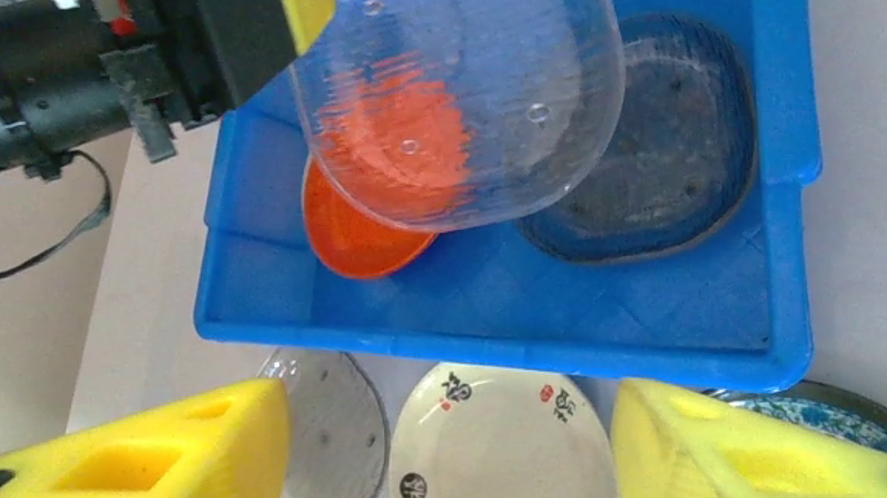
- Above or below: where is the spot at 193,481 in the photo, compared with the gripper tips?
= below
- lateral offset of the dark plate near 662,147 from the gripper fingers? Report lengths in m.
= right: 0.116
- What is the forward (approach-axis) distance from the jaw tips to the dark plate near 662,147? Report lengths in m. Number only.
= 0.239
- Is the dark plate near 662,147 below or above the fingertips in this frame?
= above
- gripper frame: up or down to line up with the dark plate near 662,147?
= down
